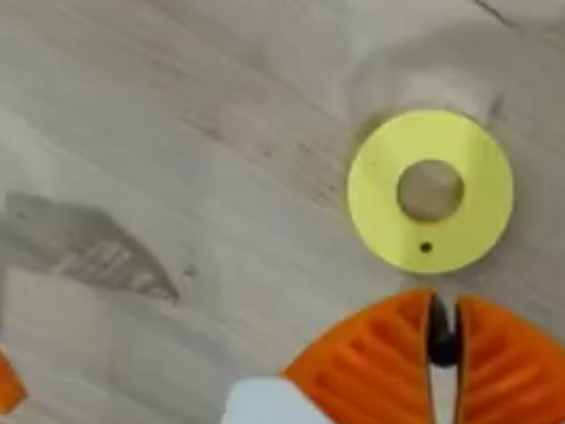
Tell me the distance from the camera to the flat yellow disc. Use a full sentence.
Answer:
The depth of the flat yellow disc is 41.8 centimeters.
Q: distance between the spot at (49, 353) and the spot at (279, 201)? Use a full sentence.
Answer:
The actual distance between the spot at (49, 353) and the spot at (279, 201) is close to 16.4 centimeters.
